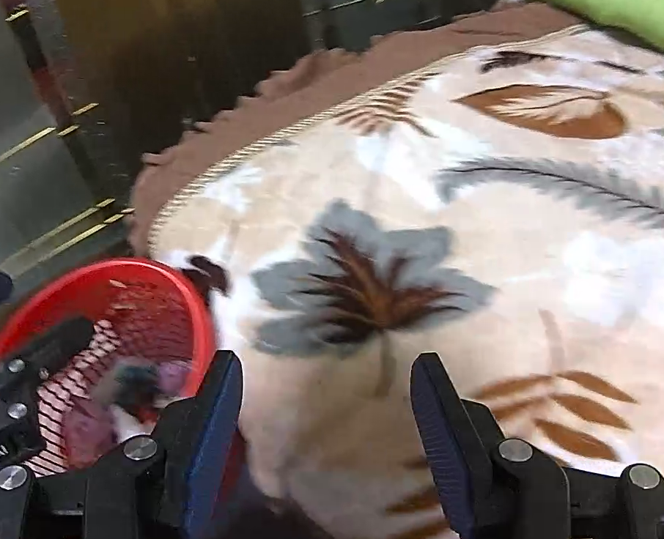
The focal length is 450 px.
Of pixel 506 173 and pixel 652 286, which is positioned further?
pixel 506 173

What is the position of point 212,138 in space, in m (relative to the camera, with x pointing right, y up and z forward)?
(-0.131, 0.142, 0.465)

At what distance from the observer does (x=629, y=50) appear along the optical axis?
1.515 feet

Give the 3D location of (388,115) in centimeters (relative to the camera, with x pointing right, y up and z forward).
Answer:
(5.4, 14.5, 40.6)

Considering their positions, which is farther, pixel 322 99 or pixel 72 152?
pixel 72 152

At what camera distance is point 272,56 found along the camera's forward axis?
2.574ft

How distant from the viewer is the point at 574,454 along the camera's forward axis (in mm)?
186

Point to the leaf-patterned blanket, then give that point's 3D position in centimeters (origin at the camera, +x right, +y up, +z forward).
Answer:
[553, 253], at (14.7, 0.9, 27.2)

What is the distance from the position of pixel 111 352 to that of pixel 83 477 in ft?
1.155

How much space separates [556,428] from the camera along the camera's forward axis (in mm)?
196

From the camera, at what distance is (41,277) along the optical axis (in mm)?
787

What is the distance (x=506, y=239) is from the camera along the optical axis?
286mm

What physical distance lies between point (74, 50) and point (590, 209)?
75.3 cm

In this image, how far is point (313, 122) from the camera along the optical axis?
42.6 cm

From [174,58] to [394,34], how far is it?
39.3 cm

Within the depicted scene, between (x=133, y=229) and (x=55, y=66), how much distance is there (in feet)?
1.198

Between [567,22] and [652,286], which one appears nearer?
[652,286]

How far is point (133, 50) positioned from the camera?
64.0 cm
